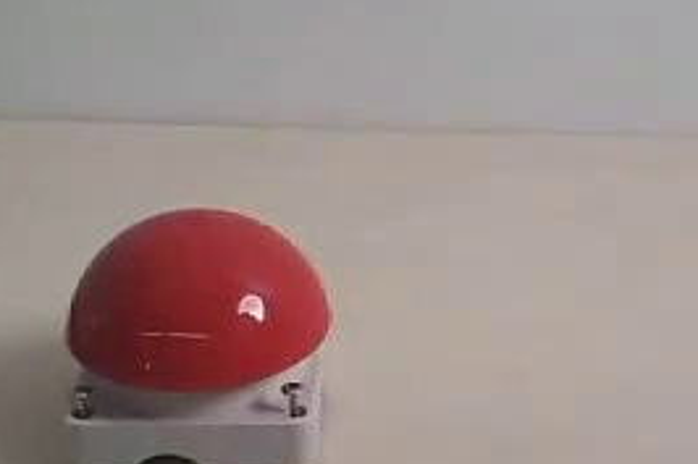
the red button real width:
8.2 centimetres
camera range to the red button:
40.5 centimetres
